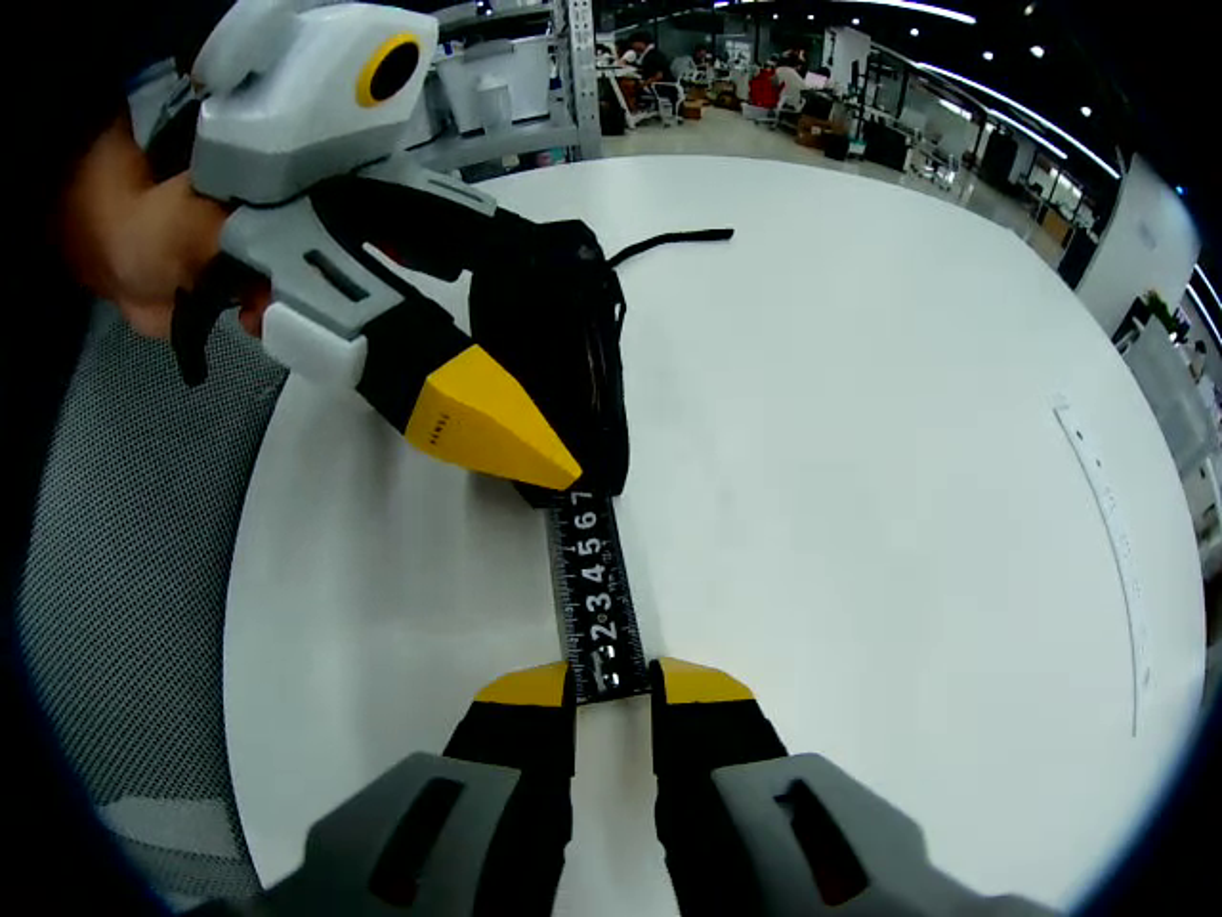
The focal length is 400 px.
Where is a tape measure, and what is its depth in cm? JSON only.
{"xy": [600, 635], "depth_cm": 11.4}
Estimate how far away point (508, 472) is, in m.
0.106
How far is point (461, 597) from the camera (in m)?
0.138
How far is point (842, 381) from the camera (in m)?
0.182
